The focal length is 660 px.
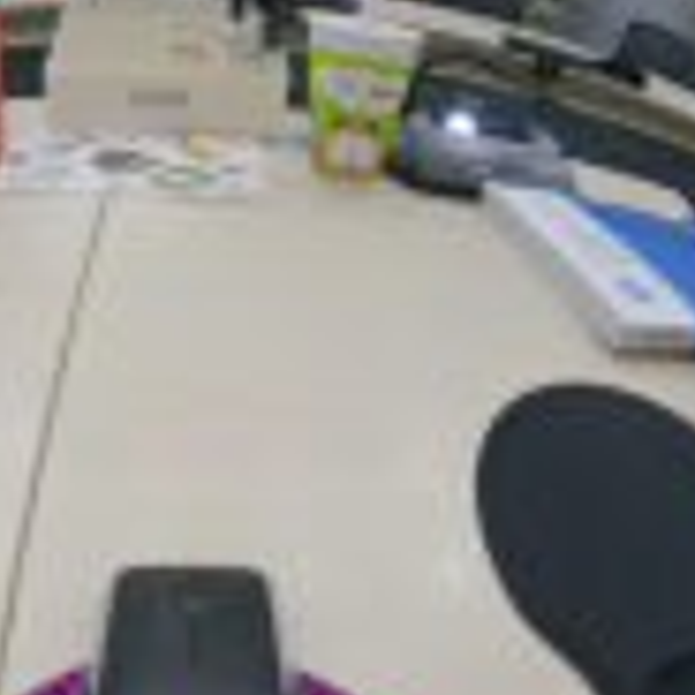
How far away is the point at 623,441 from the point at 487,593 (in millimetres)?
141

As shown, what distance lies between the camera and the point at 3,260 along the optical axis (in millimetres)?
362

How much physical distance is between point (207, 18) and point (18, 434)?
522mm

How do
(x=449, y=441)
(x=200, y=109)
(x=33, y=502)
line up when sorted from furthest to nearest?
(x=200, y=109), (x=449, y=441), (x=33, y=502)

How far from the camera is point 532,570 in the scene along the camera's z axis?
9.99 inches

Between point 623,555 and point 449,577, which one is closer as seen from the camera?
point 449,577

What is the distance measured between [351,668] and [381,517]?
71 millimetres

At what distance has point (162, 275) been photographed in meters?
0.38

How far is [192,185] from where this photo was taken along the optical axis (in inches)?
19.12

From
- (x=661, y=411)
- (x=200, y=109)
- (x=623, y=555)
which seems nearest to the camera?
(x=623, y=555)

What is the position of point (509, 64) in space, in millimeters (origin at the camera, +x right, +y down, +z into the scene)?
(482, -777, 1667)

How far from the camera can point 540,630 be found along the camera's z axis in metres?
0.23

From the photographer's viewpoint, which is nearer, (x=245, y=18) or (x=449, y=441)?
(x=449, y=441)

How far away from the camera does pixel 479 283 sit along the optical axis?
451 mm

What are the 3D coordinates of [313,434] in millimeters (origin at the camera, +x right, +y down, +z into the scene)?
(-15, 38, 294)

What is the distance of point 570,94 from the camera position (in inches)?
69.18

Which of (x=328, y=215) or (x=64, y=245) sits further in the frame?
(x=328, y=215)

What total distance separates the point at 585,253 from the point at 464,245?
9.4 centimetres

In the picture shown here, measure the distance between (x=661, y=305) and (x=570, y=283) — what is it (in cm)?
7.0

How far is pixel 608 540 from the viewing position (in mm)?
277

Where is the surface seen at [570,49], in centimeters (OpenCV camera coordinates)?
(75.7, -94.8, 186.3)

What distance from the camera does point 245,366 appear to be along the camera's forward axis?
324 mm

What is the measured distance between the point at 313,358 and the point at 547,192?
13.81 inches
